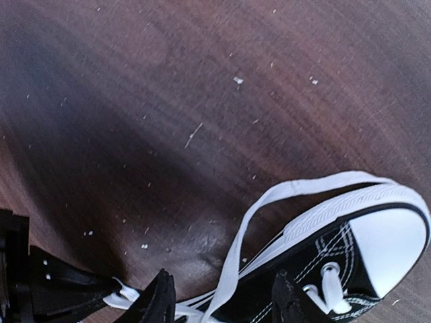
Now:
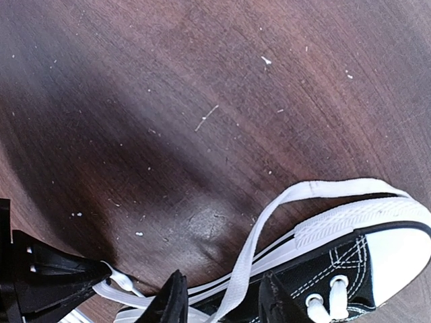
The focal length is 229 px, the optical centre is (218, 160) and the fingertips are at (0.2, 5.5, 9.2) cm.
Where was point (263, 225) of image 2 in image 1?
[247, 224]
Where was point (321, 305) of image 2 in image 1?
[316, 295]
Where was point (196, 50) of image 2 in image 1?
[179, 80]
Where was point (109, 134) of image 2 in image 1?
[113, 158]
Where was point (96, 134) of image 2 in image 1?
[103, 159]
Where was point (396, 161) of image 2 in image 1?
[375, 151]
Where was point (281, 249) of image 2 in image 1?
[272, 247]
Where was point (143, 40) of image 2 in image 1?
[136, 76]
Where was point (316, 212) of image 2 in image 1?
[303, 210]
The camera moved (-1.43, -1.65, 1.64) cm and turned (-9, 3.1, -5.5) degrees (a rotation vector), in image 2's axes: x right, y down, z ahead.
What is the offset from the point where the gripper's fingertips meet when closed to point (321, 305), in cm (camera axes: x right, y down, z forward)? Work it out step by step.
In image 1: (316, 295)
Lens distortion: too large to triangulate
Depth by eye: about 9.6 cm
Right of the camera: about 5.5 cm
Down from the camera: about 7.7 cm
From the fingertips = (right, down, depth) - fingertips = (5.5, 7.7, 9.6) - (0.2, 5.5, 9.2) = (5.3, 2.2, 0.4) cm
Between the fingers? no
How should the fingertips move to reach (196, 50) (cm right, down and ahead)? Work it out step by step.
In image 1: (179, 80)
Lens distortion: large, but it has little effect on this depth
Corrected for the turn = (179, 80) rotated by (9, -3.1, 5.5) degrees = (173, 31)
Parallax in x = 173 - 196 = -23 px
Pixels from centre = 173 - 218 = -45 px
Depth = (focal length * move right - pixels from centre * move ahead) / parallax = (229 * (-1.43) - (-45) * 1.64) / (-23) = (-327.47 - (-73.8)) / (-23) = -253.67 / (-23) = 11.0 cm
Right of the camera: about -1.2 cm
Down from the camera: about -5.7 cm
From the fingertips = (right, down, depth) - fingertips = (-1.2, -5.7, 11.0) - (0.2, 5.5, 9.2) = (-1.4, -11.2, 1.8) cm
Between the fingers? no
